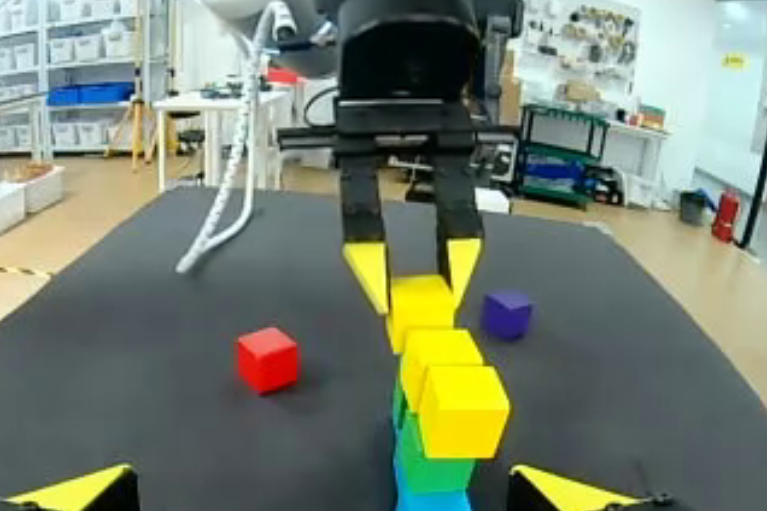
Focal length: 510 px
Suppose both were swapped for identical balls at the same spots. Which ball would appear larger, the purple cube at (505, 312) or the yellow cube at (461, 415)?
The yellow cube.
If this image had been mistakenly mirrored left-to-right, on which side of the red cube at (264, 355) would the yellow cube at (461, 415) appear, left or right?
Left.
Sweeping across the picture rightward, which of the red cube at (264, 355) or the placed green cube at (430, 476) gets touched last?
The placed green cube.
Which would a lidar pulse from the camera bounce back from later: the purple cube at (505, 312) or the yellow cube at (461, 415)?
The purple cube.
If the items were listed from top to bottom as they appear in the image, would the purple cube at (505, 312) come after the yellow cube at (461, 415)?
No.
